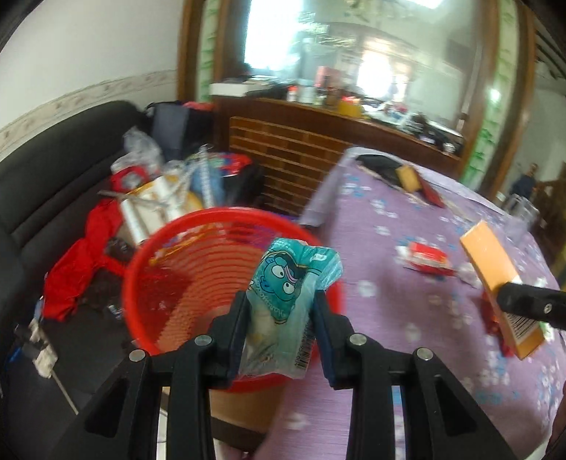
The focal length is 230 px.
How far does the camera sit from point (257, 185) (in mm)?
1033

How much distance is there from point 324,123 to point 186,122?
22.89 inches

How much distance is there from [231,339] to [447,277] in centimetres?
35.4

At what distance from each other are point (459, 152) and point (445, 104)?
0.252m

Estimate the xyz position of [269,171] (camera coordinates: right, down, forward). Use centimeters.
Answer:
(-6.7, -28.7, 107.9)

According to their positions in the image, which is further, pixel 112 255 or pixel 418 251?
pixel 112 255

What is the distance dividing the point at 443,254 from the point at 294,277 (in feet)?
1.031

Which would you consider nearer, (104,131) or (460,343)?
(460,343)

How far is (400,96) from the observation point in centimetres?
80.7

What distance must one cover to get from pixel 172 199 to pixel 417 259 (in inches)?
27.34

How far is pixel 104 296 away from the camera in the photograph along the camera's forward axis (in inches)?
18.66

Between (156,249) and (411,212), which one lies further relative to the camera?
(411,212)

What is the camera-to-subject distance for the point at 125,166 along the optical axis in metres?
0.685

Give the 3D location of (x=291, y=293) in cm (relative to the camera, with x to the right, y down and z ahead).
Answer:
(0.5, 3.4, 11.5)

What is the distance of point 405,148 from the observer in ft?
2.536

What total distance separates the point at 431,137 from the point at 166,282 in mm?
1015

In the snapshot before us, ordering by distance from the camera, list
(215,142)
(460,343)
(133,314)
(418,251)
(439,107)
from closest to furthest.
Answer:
(133,314) < (460,343) < (418,251) < (439,107) < (215,142)

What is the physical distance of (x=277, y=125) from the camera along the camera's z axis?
92.4 centimetres

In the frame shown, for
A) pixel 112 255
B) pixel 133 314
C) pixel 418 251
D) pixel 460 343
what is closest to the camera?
pixel 133 314

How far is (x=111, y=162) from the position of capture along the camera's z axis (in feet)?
2.331

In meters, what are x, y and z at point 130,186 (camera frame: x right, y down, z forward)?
(-0.562, -0.166, 0.683)

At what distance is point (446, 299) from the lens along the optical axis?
25.2 cm

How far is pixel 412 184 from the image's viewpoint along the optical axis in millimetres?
475
